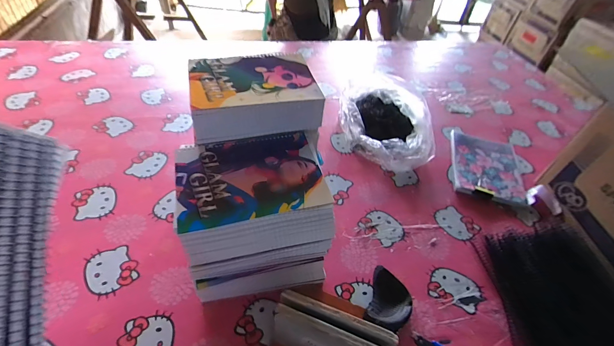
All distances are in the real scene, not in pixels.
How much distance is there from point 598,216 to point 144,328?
82.1 cm

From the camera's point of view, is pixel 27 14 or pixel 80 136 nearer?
pixel 80 136

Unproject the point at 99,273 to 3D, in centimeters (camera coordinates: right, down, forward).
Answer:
(-33.4, 16.3, 49.2)

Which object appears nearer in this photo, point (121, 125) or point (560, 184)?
point (560, 184)

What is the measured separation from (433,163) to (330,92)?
0.380 metres

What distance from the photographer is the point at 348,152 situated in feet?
2.444

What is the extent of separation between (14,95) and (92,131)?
285 mm

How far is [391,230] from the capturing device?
59.7 cm

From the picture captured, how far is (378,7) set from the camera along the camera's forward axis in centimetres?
207.9

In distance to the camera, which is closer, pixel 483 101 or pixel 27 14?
pixel 483 101

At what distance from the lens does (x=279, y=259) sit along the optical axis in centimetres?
44.8

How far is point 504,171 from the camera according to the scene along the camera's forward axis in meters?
0.727

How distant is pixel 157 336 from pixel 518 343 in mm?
546

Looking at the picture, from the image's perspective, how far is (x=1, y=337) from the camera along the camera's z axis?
19.4 centimetres

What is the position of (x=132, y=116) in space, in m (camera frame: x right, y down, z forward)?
(-0.444, -0.142, 0.773)

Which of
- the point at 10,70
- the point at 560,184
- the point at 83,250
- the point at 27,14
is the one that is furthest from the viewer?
the point at 27,14

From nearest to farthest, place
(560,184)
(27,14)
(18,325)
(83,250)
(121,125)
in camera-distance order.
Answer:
(18,325), (83,250), (560,184), (121,125), (27,14)

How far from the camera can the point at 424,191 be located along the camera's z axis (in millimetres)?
680

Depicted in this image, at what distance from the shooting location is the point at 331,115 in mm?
843

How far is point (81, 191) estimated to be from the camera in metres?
0.599

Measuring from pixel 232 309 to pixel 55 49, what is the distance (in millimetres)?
1039

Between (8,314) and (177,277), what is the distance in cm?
31.1

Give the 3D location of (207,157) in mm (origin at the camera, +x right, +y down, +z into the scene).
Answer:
(-143, -22, 439)
